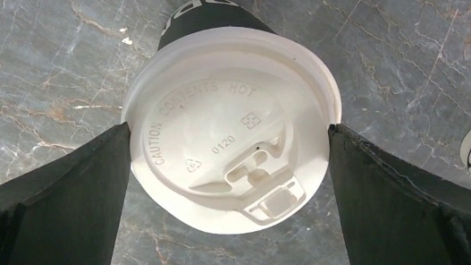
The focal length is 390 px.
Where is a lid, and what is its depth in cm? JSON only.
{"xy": [231, 109], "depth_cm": 14.4}
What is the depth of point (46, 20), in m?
0.237
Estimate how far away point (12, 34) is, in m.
0.237
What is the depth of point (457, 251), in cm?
6.3
